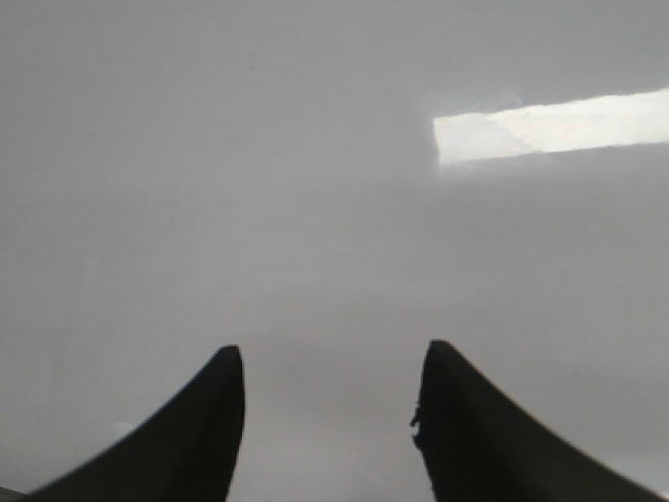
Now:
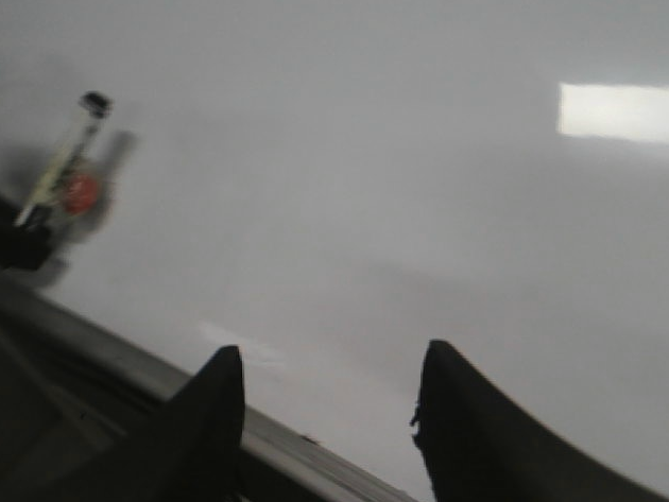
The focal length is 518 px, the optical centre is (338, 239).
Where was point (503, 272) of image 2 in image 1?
[342, 298]
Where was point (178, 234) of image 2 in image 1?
[12, 331]
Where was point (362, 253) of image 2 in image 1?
[207, 309]
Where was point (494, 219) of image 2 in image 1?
[325, 248]
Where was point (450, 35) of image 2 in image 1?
[255, 83]
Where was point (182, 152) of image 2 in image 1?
[5, 242]
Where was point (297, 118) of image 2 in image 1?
[122, 185]
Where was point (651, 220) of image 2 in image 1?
[457, 221]
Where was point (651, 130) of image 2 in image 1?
[441, 140]
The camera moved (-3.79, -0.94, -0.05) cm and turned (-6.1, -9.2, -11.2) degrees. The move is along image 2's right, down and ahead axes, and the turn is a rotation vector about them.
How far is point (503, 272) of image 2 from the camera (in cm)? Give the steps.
In image 1: (342, 298)
Lens distortion: small
Without the rotation = (342, 298) rotated by (6.1, 9.2, 11.2) degrees = (419, 251)
Parallax in x = 419 − 503 = -84 px
Pixels from centre = 419 − 338 = 81 px
Depth = (focal length × move right − pixels from centre × move ahead) ÷ parallax = (518 × (-3.79) − 81 × (-0.05)) ÷ (-84) = (-1963.22 − (-4.05)) ÷ (-84) = -1959.17 ÷ (-84) = 23.3 cm
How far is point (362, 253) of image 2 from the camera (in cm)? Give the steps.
In image 1: (207, 309)
Lens distortion: small
Without the rotation = (207, 309) rotated by (6.1, 9.2, 11.2) degrees = (288, 235)
Parallax in x = 288 − 362 = -74 px
Pixels from centre = 288 − 338 = -50 px
Depth = (focal length × move right − pixels from centre × move ahead) ÷ parallax = (518 × (-3.79) − (-50) × (-0.05)) ÷ (-74) = (-1963.22 − 2.5) ÷ (-74) = -1965.72 ÷ (-74) = 26.6 cm
